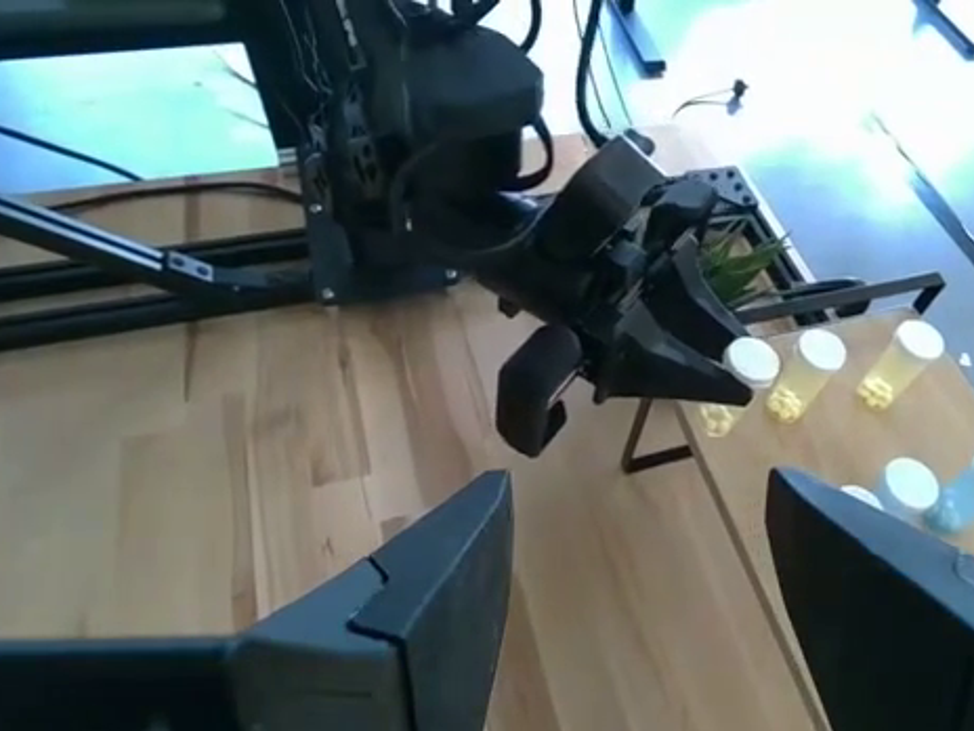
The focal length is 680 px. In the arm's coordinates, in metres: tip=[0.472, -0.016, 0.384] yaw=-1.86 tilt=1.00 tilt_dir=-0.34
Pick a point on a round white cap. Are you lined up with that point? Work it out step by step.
Round white cap: pixel (912, 482)
Spot straight below the gripper: below the picture
Error right in the picture: about 0.162 m
Error up in the picture: about 0.105 m
Picture right, in the arm's axes = (cos(yaw), sin(yaw)) = (cos(-1.86), sin(-1.86)) = (-0.285, -0.958)
Picture up, in the arm's axes = (-sin(yaw), cos(yaw)) = (0.958, -0.285)
Move = error right * picture right + error up * picture up = 0.162 * (-0.285, -0.958) + 0.105 * (0.958, -0.285) = (0.054, -0.185) m
Target = tip + move = (0.472, -0.016) + (0.054, -0.185) = (0.526, -0.201) m
Length of the move = sqrt(0.054^2 + (-0.185)^2) = 0.193 m
Lined up (within 0.02 m)? 0.193 >= 0.02, so no
